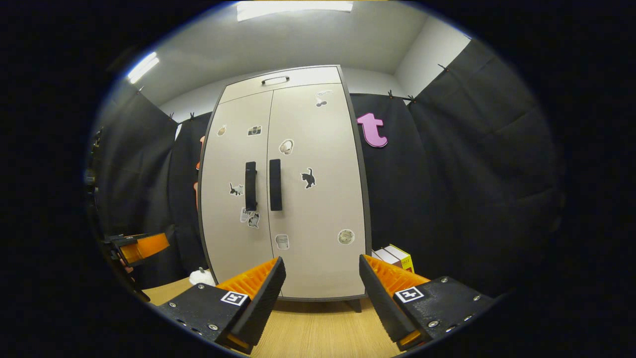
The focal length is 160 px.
Input: Estimate the camera's range to the cabinet at (x=318, y=259). Use inches. Reply in plain English.
Output: The z-distance from the camera to the cabinet at (x=318, y=259) is 15.0 inches.
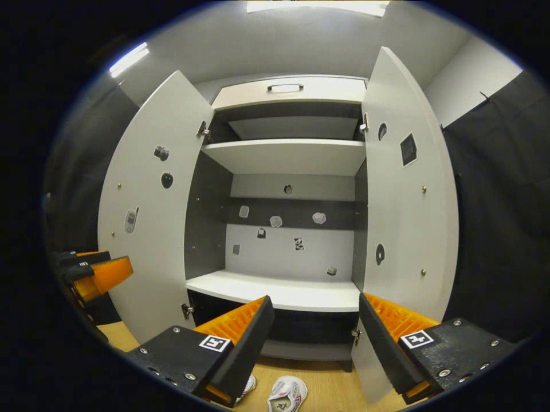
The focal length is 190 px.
Input: Estimate the camera's range to the spot at pixel (x=404, y=167). Use inches. Reply in plain English.
Output: The z-distance from the camera to the spot at pixel (x=404, y=167) is 7.5 inches.
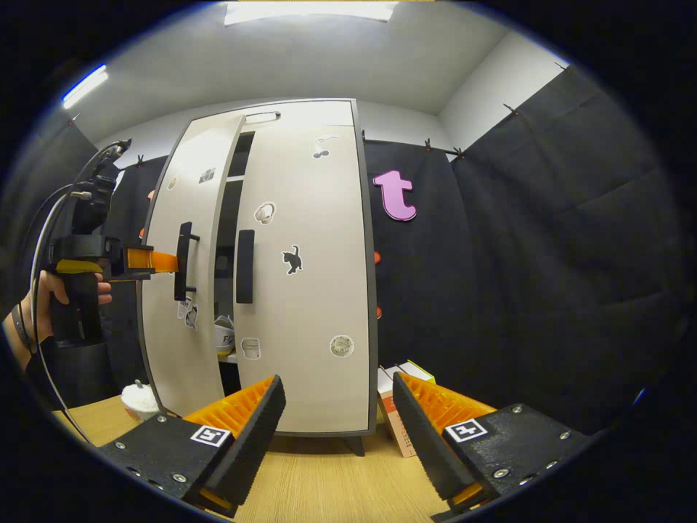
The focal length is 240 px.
Input: Estimate the camera's range to the shoe cabinet at (x=303, y=116). Use inches. Reply in plain English.
Output: The z-distance from the camera to the shoe cabinet at (x=303, y=116) is 20.1 inches.
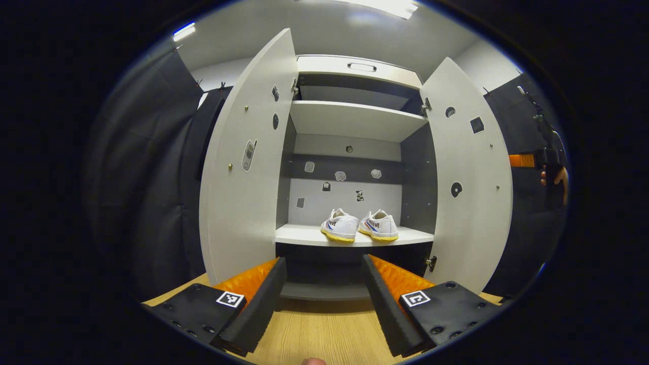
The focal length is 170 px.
Input: Estimate the camera's range to the spot at pixel (x=244, y=71). Use inches. Reply in plain English.
Output: The z-distance from the camera to the spot at pixel (x=244, y=71) is 5.8 inches.
